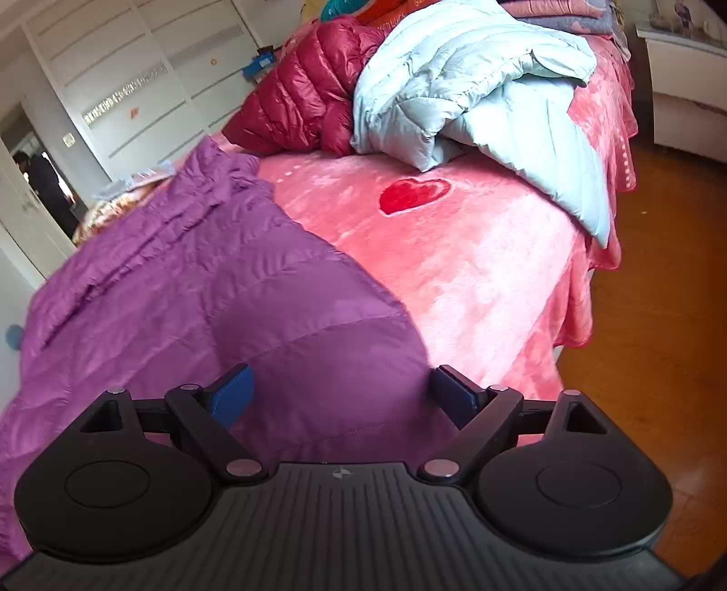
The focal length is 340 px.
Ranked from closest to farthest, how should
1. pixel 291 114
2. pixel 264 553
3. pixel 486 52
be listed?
pixel 264 553 < pixel 486 52 < pixel 291 114

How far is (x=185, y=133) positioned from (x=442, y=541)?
9.358 feet

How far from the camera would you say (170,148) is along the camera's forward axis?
2.14m

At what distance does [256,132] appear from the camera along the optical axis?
0.49 meters

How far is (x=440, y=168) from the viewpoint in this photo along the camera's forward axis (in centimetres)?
28.4

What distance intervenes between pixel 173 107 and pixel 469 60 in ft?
8.72

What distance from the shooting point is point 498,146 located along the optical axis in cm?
22.8

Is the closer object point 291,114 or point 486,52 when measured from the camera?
point 486,52

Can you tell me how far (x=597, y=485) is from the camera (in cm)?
4.4

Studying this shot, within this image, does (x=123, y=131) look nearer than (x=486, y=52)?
No

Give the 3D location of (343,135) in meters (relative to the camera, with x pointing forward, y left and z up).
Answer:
(0.383, 0.018, 0.198)

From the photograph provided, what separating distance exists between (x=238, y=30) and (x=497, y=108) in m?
2.92

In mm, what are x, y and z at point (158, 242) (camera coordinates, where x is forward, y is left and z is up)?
(377, 257, 70)

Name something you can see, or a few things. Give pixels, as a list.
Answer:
- pink plush blanket (455, 255)
- wooden floor (658, 295)
- red heart motif (413, 195)

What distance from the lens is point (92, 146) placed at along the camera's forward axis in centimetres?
171.8

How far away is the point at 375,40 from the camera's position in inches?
15.34

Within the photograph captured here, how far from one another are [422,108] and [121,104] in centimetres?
266.2

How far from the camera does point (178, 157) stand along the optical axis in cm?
221.4
